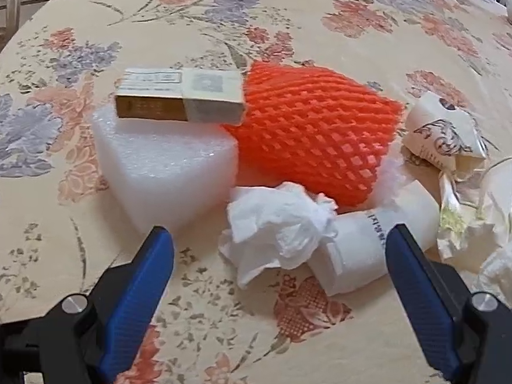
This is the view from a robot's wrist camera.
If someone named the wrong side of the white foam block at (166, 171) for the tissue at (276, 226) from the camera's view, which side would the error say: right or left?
left

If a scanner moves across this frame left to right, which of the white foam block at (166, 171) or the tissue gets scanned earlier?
the white foam block

